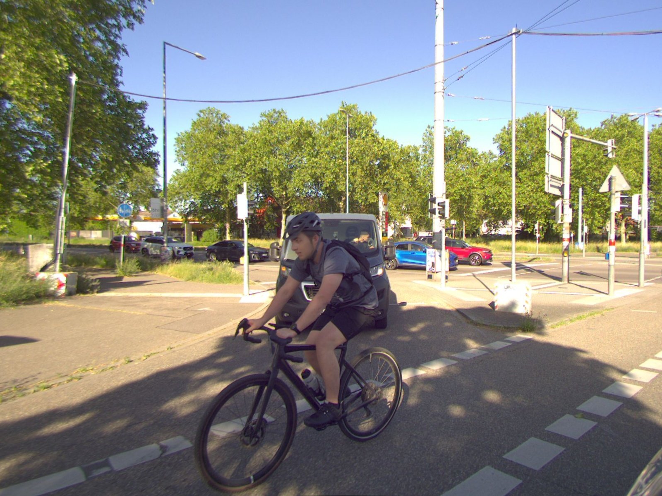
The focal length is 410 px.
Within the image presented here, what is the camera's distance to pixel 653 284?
1393 centimetres

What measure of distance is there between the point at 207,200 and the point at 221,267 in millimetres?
45685

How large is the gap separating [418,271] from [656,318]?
1253cm

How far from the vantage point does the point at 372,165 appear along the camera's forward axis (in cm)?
4795

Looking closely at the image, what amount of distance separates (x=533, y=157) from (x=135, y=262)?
61.6 m

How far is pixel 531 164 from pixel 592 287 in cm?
5430

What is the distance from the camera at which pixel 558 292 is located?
12.1 metres

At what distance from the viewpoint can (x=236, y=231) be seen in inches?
3098

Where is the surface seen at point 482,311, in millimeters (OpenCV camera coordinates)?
(3260, 1306, 8703)

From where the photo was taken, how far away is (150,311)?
30.0 ft

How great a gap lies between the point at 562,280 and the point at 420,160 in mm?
36375

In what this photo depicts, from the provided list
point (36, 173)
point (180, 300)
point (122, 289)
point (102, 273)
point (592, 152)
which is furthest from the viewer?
point (592, 152)

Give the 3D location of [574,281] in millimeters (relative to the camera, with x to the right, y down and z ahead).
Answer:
(9252, 1220, 15248)

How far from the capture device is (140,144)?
68.1 feet

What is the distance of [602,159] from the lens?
47.6 m

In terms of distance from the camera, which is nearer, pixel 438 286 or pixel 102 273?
pixel 438 286

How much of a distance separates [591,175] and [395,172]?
25098mm

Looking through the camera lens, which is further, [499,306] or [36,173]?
[36,173]

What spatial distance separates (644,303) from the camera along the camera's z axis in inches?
389

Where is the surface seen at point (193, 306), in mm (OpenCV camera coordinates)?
(-3357, 1357, 10167)

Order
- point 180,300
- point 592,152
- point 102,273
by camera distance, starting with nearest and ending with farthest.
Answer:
point 180,300, point 102,273, point 592,152

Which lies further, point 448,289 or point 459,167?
point 459,167

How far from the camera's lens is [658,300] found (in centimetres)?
1035
